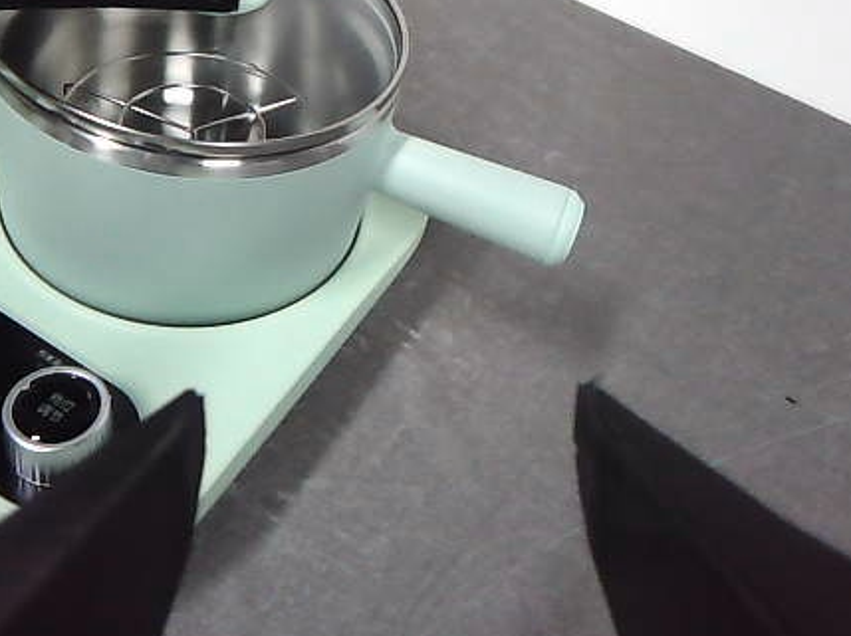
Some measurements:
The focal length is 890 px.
Prompt: Let's figure out how wide the stubby rounded side handle at (x=524, y=214) is. No need to be exact.
Response: 3 cm.

Prompt: How long is the stubby rounded side handle at (x=524, y=214) from one end to the other? No need to be exact.
Response: 8 cm.

